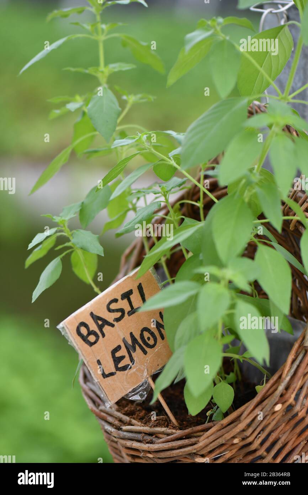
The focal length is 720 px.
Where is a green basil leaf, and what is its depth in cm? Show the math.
Position in the image: (213, 131)
Edges: (182, 167), (244, 98)
Size in the image = √((244 − 182)² + (167 − 98)²) = 93 px
Actual size ≈ 5.5 cm
Depth = focal length × actual size / size in the image = 720 × 5.5 / 93 = 42.6 cm
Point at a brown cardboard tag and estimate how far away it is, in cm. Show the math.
Position in the image: (120, 335)
Edges: (109, 404), (133, 272)
Size in the image = √((133 − 109)² + (404 − 272)²) = 134 px
Actual size ≈ 9.7 cm
Depth = focal length × actual size / size in the image = 720 × 9.7 / 134 = 52.1 cm
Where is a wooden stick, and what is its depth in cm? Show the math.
Position in the image: (163, 403)
Edges: (148, 376), (177, 426)
Size in the image = √((177 − 148)² + (426 − 376)²) = 58 px
Actual size ≈ 4.1 cm
Depth = focal length × actual size / size in the image = 720 × 4.1 / 58 = 50.9 cm
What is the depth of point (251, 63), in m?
0.48
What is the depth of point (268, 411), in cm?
46.3
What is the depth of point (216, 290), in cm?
39.7
